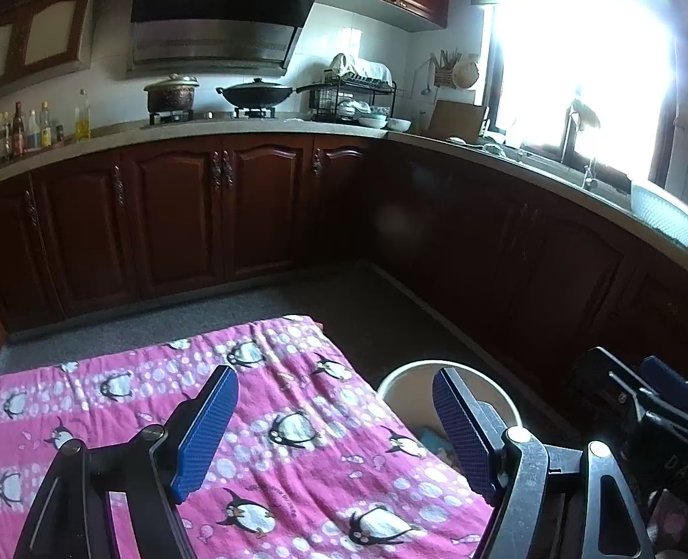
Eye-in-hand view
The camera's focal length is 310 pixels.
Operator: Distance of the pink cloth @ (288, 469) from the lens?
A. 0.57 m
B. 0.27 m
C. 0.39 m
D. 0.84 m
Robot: B. 0.27 m
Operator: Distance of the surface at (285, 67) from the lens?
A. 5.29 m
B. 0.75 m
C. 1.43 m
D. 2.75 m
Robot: C. 1.43 m
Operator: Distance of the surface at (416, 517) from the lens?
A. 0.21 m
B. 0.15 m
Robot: A. 0.21 m
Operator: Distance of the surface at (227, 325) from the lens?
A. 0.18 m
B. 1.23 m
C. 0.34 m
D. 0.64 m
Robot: B. 1.23 m
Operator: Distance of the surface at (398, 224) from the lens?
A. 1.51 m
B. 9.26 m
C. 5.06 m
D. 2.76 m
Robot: A. 1.51 m
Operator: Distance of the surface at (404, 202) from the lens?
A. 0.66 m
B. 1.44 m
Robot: B. 1.44 m
